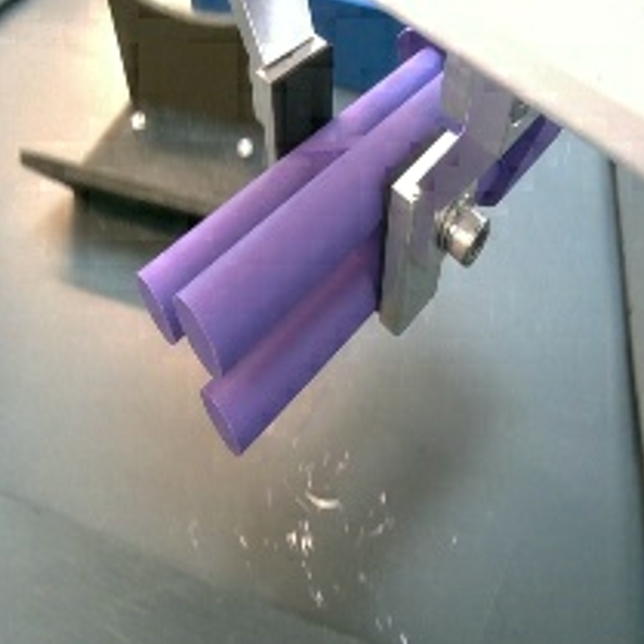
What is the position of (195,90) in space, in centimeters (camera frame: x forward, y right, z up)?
(31.9, -8.3, 11.4)

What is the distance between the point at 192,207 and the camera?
0.24m

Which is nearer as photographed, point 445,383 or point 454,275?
point 445,383

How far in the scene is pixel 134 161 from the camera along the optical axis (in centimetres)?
30.5

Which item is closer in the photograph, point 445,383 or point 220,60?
point 445,383

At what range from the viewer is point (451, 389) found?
0.754 ft

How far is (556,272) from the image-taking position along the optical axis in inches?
10.63

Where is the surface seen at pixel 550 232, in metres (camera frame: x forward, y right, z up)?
(0.287, 0.137, 0.040)

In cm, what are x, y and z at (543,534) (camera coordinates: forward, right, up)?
(19.4, 9.2, -6.6)

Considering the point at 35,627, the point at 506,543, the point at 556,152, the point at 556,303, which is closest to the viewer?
the point at 35,627

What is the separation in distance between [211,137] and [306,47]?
0.20 m

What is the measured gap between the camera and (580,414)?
0.22m

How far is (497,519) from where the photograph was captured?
0.649ft

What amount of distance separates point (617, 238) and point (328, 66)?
0.23 meters

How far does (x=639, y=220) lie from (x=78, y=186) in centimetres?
32.5

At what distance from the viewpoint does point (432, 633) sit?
17.5cm

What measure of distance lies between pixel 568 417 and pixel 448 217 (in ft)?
0.50

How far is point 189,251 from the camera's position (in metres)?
0.11

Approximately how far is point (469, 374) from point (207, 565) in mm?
137

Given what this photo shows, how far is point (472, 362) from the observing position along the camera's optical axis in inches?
9.37

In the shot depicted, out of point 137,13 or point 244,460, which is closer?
point 244,460

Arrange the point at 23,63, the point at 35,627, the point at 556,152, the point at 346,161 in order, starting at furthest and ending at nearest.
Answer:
the point at 23,63 → the point at 556,152 → the point at 35,627 → the point at 346,161

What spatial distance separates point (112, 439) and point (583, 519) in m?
0.21
